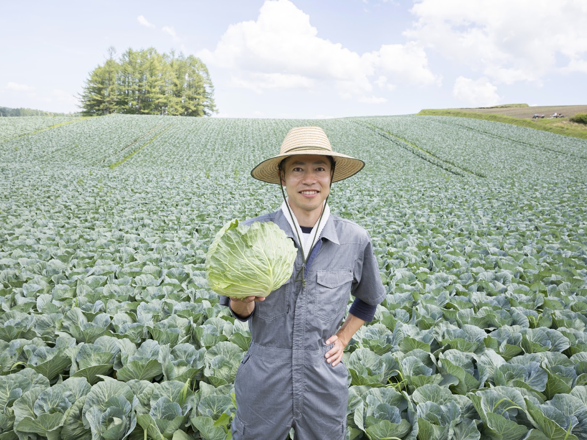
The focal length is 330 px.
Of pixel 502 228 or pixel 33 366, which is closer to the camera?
pixel 33 366

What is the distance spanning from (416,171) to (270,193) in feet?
39.8

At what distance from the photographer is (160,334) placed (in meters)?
3.21

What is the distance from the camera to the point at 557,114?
159ft

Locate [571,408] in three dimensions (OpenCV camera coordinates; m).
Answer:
(1.91, 1.30, 2.32)

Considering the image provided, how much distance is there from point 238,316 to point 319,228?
0.64 meters

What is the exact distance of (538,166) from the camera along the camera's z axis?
2157 cm

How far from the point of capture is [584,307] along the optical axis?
4.16 m

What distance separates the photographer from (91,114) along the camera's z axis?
60.8 meters

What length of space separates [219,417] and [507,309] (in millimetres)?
3649

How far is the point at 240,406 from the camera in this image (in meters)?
1.77

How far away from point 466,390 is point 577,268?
4685 mm

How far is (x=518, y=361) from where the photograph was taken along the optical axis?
296cm

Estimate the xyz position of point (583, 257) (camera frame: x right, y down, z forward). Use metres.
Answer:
(5.47, 0.71, 6.37)

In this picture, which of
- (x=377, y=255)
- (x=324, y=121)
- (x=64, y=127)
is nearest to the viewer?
(x=377, y=255)

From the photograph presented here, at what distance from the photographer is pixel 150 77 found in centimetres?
6019

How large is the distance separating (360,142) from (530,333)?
101ft

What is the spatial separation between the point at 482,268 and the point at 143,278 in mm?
5241

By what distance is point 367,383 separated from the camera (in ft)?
9.06

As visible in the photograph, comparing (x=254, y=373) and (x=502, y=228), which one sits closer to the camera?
(x=254, y=373)

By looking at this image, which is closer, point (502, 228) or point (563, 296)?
point (563, 296)

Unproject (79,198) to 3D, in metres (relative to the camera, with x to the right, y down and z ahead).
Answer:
(-7.13, -0.72, 10.57)

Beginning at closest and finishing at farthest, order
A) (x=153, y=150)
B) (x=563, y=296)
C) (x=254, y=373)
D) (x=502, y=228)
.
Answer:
(x=254, y=373)
(x=563, y=296)
(x=502, y=228)
(x=153, y=150)
